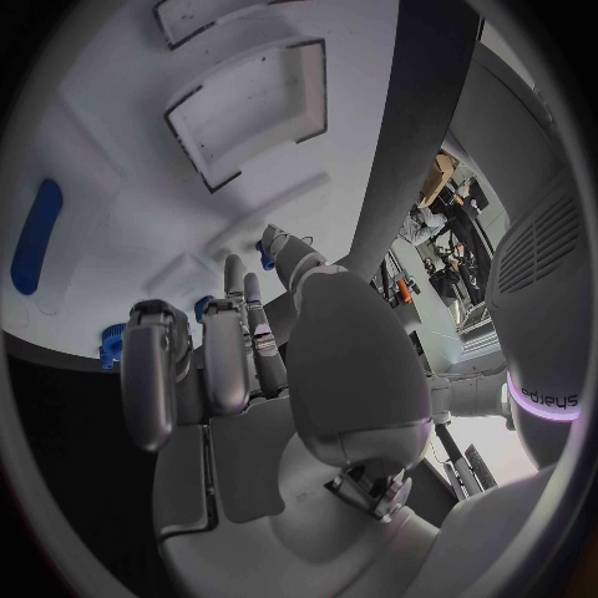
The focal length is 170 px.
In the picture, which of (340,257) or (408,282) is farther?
(408,282)

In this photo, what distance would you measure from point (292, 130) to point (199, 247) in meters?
0.095

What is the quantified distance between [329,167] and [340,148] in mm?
15

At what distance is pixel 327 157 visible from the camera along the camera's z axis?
0.107 metres

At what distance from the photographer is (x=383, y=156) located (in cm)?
13.3

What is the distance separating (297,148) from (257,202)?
4.2 cm

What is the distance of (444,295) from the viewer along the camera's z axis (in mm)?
2313

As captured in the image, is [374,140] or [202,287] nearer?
[374,140]

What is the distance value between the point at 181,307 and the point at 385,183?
0.261m

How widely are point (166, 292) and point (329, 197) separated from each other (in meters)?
0.163

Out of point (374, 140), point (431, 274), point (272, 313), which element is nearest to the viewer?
point (374, 140)

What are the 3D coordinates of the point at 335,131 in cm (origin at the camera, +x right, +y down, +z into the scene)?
(2.8, -9.2, 9.1)

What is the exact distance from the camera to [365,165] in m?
0.128

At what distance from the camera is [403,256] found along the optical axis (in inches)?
107.53

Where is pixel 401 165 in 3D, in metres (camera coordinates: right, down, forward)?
(0.128, -0.128, 0.152)

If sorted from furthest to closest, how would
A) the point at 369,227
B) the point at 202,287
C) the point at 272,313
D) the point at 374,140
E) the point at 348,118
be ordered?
1. the point at 272,313
2. the point at 369,227
3. the point at 202,287
4. the point at 374,140
5. the point at 348,118

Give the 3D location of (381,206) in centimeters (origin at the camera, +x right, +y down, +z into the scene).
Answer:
(12.6, -10.7, 21.0)

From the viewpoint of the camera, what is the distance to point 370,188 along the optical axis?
0.168 meters

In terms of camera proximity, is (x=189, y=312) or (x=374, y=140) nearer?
(x=374, y=140)

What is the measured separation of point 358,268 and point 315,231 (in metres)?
0.252

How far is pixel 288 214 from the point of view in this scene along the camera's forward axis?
13.1 centimetres

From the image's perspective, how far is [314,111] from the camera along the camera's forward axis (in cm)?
6.1

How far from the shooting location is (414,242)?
2.160 meters
